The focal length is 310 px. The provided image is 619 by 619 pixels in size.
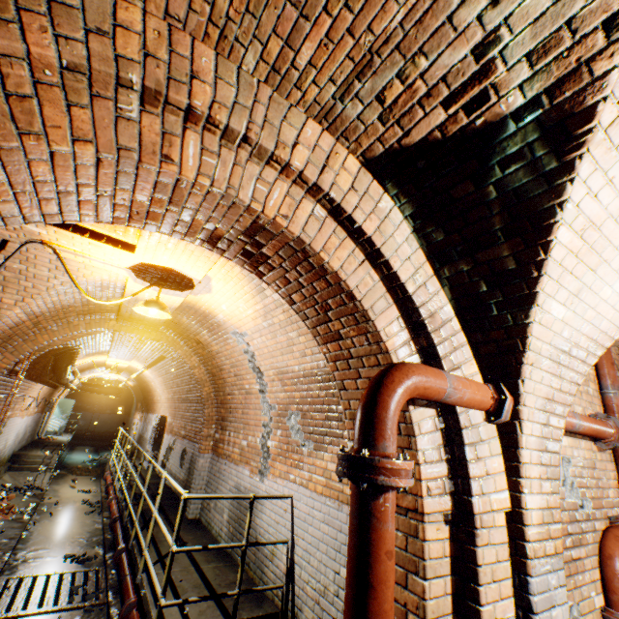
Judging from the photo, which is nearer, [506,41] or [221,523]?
[506,41]

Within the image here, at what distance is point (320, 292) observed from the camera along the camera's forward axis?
2.20 metres

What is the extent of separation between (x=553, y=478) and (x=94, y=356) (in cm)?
1395

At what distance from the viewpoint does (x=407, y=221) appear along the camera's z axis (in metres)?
2.32

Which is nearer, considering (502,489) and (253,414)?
(502,489)

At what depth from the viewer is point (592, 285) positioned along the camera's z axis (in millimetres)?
2148

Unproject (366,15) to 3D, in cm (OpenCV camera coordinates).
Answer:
(27, -143, 150)

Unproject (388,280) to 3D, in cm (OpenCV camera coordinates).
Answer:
(55, -20, 215)

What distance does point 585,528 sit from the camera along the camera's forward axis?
2.89 metres

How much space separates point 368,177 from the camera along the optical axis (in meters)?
2.11

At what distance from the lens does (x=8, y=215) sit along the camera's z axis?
1578 millimetres

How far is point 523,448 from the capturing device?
2.11 metres

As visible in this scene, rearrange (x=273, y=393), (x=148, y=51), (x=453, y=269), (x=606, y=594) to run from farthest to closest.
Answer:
(x=273, y=393) → (x=606, y=594) → (x=453, y=269) → (x=148, y=51)

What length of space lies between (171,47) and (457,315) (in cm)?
234

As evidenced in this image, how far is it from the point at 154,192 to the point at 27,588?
7539 mm

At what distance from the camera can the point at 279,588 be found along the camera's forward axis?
3893 millimetres

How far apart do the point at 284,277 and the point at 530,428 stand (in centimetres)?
205

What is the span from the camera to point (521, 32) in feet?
4.56

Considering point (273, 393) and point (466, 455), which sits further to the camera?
point (273, 393)

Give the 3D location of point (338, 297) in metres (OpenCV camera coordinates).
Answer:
(0.20, -0.08, 2.13)

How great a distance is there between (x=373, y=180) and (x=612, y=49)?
3.90 ft

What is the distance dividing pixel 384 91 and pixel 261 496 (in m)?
4.35

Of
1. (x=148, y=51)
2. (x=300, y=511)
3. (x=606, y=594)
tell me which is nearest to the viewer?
(x=148, y=51)
